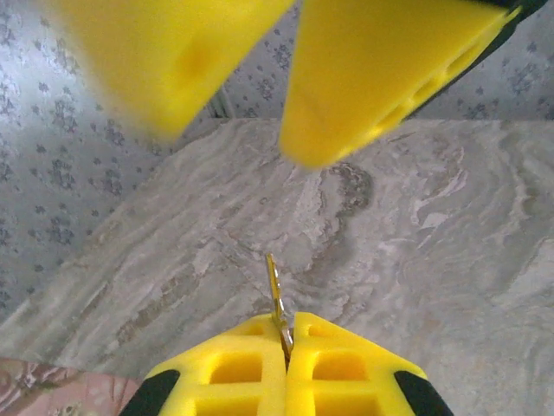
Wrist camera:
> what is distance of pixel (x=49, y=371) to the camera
27.9 centimeters
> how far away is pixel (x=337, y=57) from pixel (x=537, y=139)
50.7 centimeters
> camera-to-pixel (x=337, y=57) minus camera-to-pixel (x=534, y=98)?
-44.1 centimeters
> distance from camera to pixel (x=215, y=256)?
44.8 centimeters
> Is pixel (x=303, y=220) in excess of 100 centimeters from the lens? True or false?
false
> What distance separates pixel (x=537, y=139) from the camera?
46.3 centimeters
